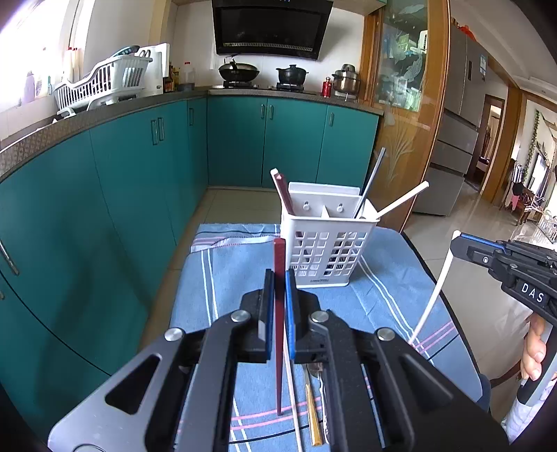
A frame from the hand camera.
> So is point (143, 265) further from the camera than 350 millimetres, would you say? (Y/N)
Y.
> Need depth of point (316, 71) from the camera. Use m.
1.590 metres.
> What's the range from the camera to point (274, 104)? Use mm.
1319 millimetres.
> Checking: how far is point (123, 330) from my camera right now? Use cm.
48.9 centimetres.
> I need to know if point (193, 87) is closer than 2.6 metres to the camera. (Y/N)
Y.
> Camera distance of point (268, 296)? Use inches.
3.6 inches.
